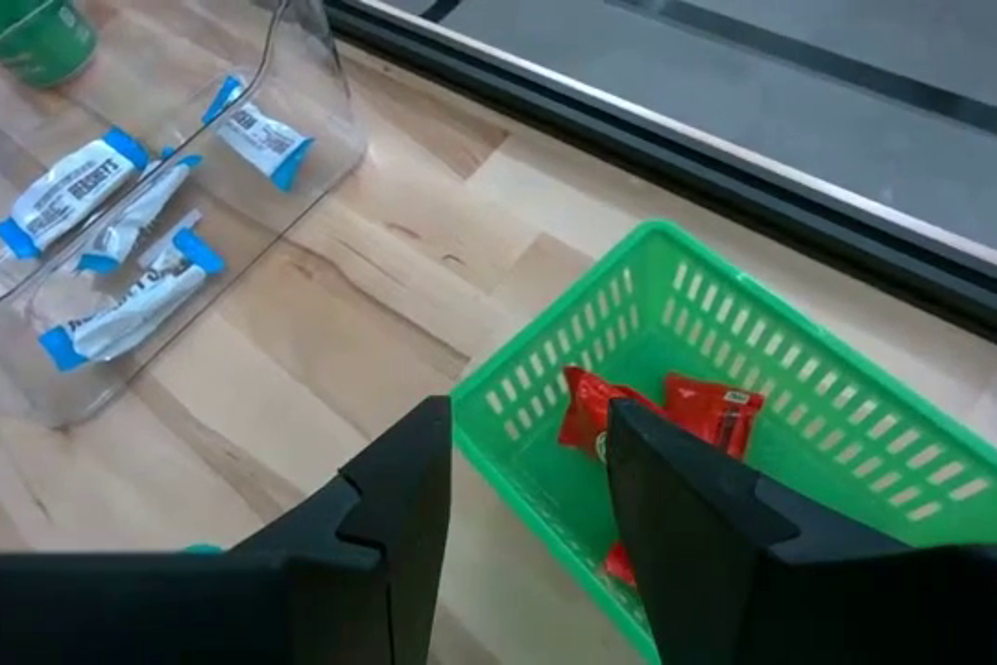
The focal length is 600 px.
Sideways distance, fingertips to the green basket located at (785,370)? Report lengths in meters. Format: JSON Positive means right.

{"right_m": 0.096}

